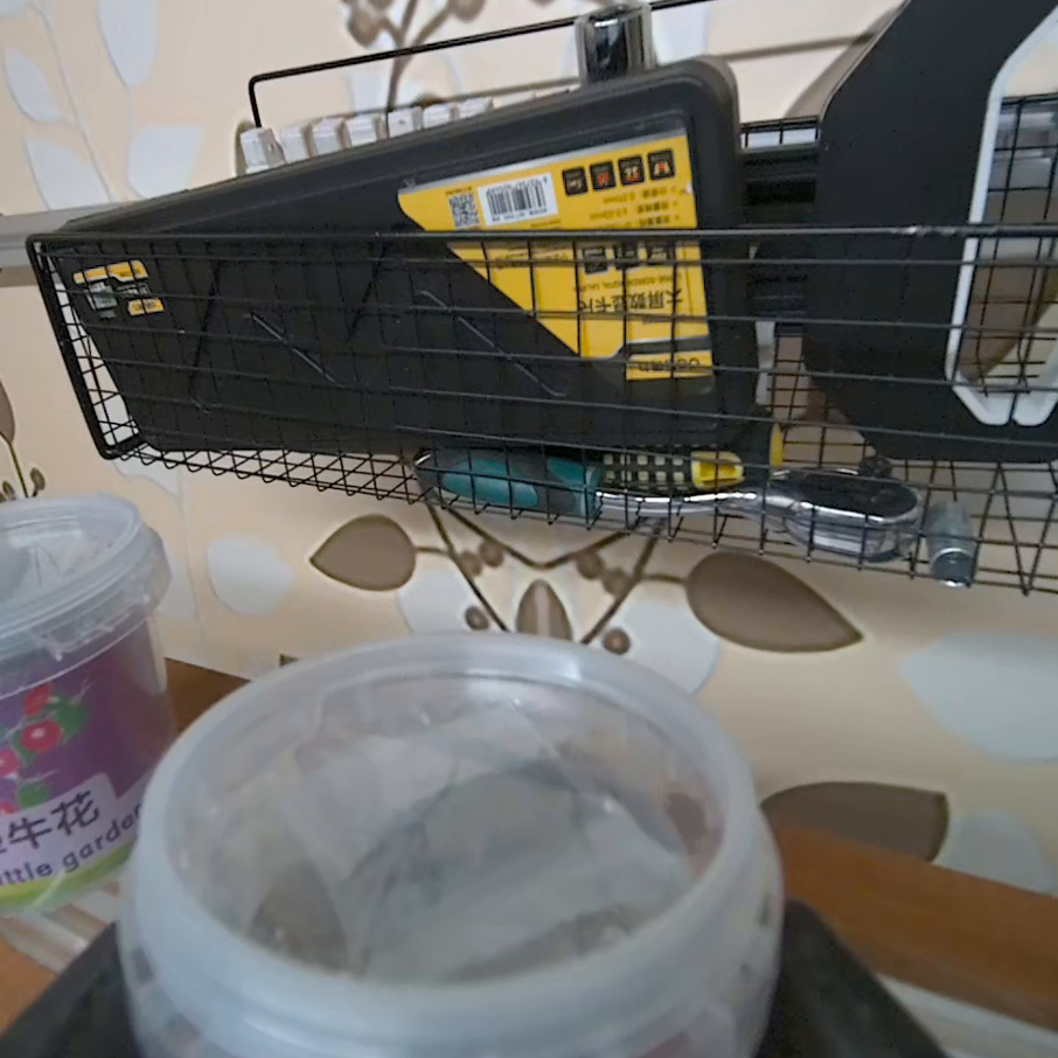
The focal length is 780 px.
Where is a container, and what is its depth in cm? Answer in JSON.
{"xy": [516, 990], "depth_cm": 6.3}
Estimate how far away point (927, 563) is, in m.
0.205
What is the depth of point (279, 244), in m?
0.245
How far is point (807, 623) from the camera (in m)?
0.392
